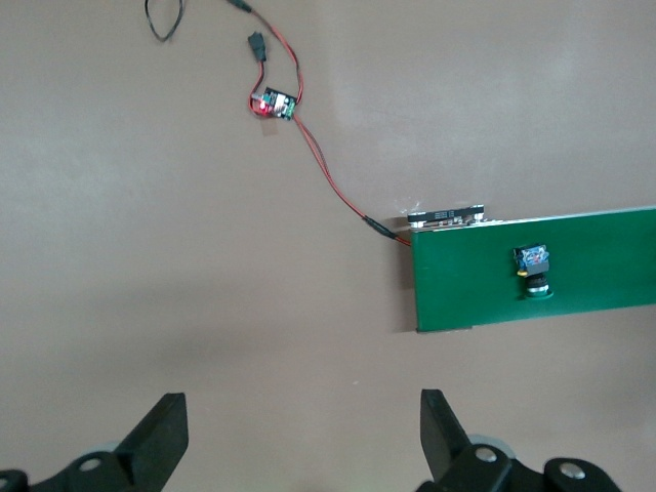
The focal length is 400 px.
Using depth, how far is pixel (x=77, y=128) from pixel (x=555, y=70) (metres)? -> 0.734 m.
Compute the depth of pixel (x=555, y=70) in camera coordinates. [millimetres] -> 612 mm.
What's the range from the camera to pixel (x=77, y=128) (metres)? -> 0.587 m.
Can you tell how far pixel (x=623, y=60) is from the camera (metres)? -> 0.616 m.
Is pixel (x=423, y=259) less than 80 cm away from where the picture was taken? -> Yes.
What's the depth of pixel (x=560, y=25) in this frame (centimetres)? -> 60.3 cm.
